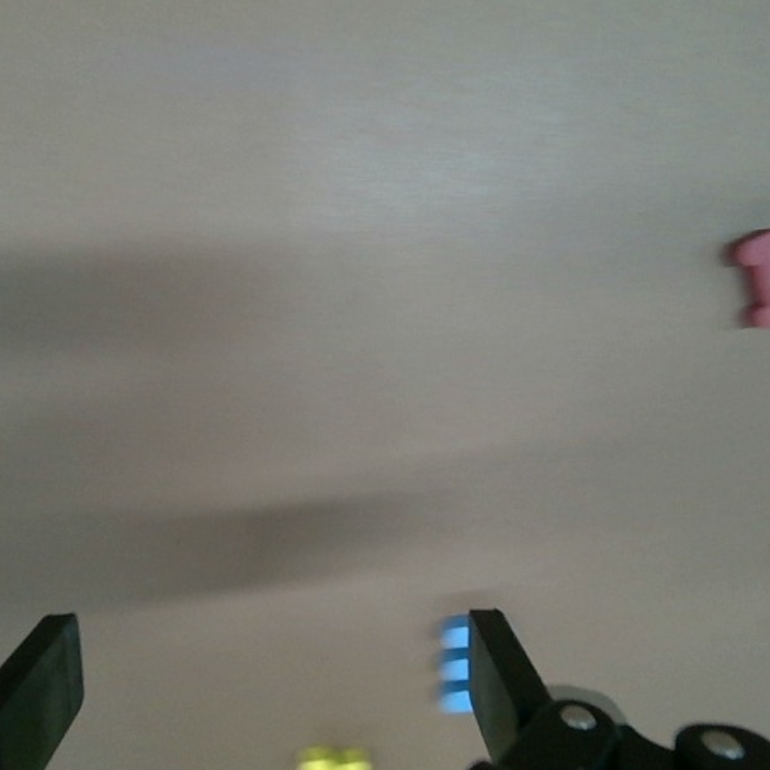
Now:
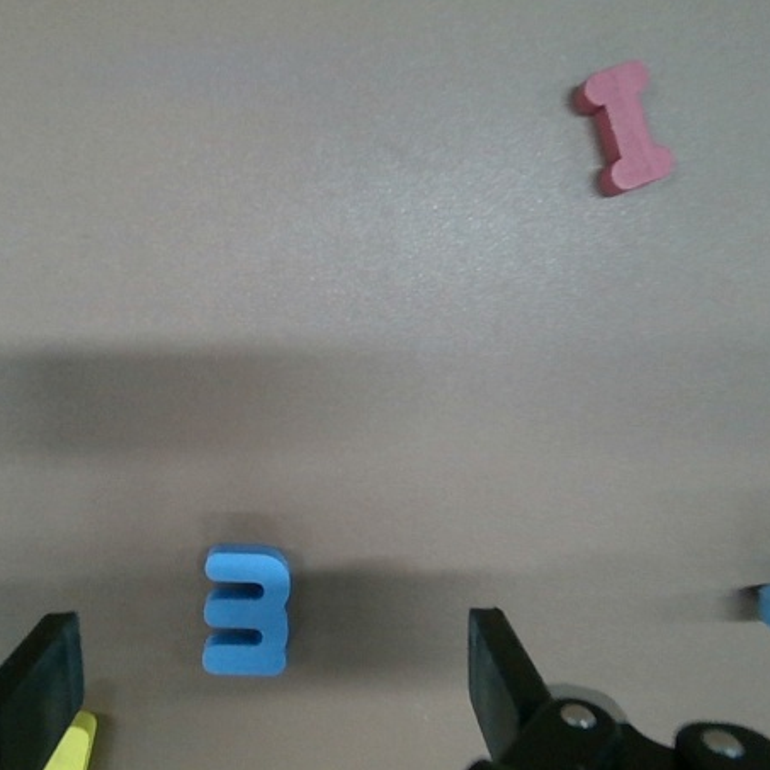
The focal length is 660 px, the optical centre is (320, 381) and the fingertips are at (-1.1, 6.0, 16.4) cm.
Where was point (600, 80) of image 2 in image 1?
[752, 246]
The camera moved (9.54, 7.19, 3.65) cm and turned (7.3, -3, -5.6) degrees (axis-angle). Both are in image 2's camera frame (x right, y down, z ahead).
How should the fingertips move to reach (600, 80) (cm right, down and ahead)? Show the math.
Same point in image 1: (752, 246)
Lens distortion: small
With the camera's turn undone = (752, 246) rotated by (-7.3, 3, 5.6) degrees = (804, 374)
Parallax in y = 374 - 80 = 294 px
Pixels from centre = 374 - 381 = -7 px
Depth = (focal length · move down - pixels from centre · move ahead) / parallax = (660 · 7.19 - (-7) · 3.65) / 294 = (4745.4 - (-25.55)) / 294 = 4770.95 / 294 = 16.2 cm
Right of the camera = (x - centre x) · depth / focal length = (600 - 320) · 16.2 / 660 = 6.9 cm
Down from the camera = (y - centre y) · depth / focal length = (80 - 381) · 16.2 / 660 = -7.4 cm
Offset = (right, down, depth) - fingertips = (6.9, -7.4, 16.2) - (-1.1, 6.0, 16.4) = (8.0, -13.4, -0.2) cm
If I closed now, would that point be between the fingertips? no
